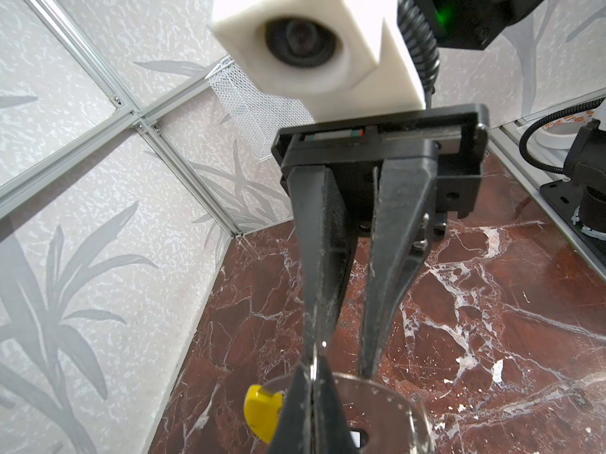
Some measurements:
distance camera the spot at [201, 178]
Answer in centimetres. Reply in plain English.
Looking through the camera, the spot at [201, 178] is about 75.0 centimetres away.
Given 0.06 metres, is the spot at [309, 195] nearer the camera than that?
No
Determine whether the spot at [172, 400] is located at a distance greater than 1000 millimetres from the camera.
No
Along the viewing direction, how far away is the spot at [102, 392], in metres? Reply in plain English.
Looking through the camera, the spot at [102, 392] is about 0.453 metres away.
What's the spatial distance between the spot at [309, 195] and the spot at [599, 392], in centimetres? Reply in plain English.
The 3D distance between the spot at [309, 195] and the spot at [599, 392] comes to 37.3 centimetres.
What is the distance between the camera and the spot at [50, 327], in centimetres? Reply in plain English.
The spot at [50, 327] appears at a camera distance of 41.9 centimetres.
